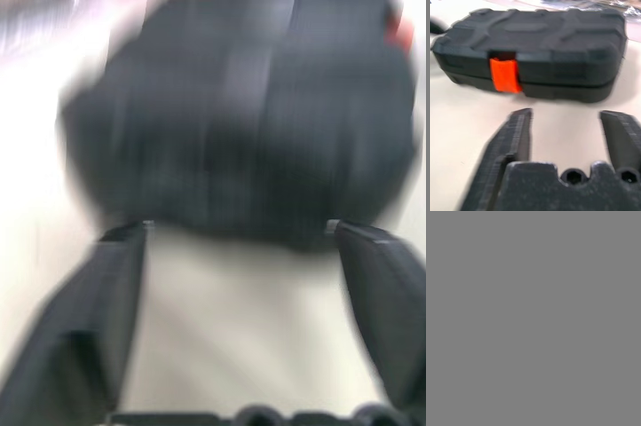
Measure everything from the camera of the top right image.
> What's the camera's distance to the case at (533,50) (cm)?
approximately 17.6 cm
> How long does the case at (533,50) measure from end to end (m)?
approximately 0.218 m
